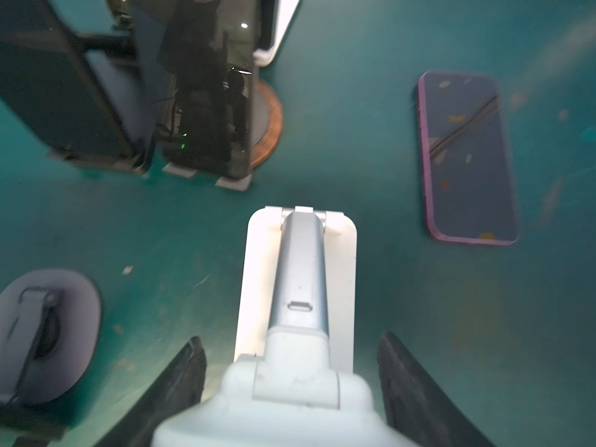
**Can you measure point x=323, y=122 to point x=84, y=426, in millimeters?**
281 mm

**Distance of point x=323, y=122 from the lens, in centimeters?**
23.0 cm

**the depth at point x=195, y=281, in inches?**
7.7 in

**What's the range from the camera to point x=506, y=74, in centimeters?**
25.4 cm

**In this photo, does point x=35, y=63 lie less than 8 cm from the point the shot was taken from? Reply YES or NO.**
NO

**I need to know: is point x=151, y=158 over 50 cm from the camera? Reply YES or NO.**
NO

